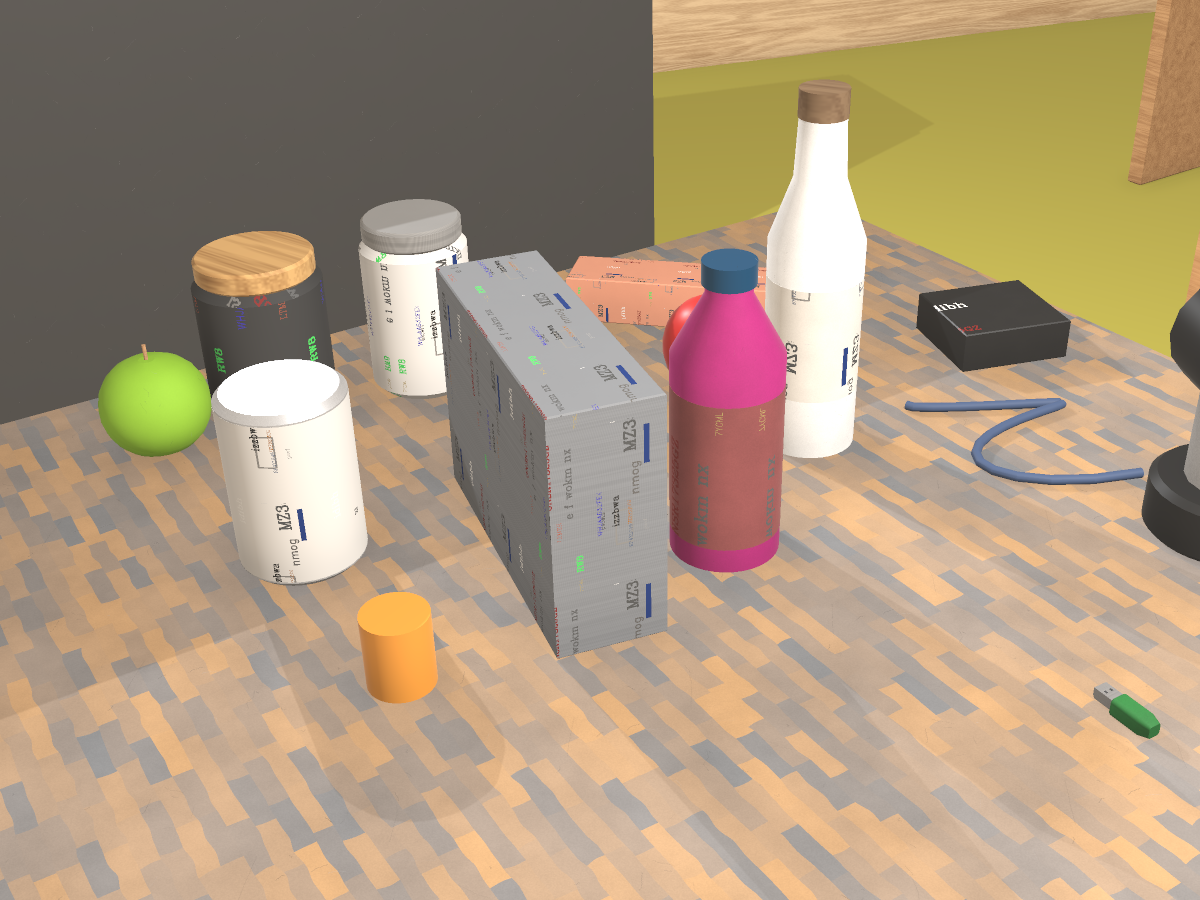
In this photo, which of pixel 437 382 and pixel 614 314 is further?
pixel 614 314

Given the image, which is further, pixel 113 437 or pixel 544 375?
pixel 113 437

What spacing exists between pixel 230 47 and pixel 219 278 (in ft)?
1.40

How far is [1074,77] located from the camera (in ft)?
12.65

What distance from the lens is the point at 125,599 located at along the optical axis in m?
0.81

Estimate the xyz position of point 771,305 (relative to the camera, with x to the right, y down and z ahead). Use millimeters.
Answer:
(106, -89, 891)

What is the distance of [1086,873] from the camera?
0.62 metres

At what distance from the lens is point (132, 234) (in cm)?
128.2

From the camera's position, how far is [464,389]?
0.84m

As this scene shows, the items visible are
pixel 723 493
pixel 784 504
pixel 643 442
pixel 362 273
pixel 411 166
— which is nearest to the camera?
pixel 643 442

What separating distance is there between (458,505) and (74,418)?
0.30 meters

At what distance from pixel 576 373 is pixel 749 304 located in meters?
0.10

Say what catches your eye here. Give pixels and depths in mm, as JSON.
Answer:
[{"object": "jar", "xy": [259, 303], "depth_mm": 920}, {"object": "can", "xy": [291, 470], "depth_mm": 778}]

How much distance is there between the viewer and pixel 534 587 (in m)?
0.77

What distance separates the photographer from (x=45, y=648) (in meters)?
0.78

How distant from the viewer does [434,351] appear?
98.5 cm

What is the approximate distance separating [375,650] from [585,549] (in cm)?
11.5

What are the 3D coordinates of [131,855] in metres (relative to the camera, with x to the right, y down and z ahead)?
(-0.209, 0.181, 0.645)
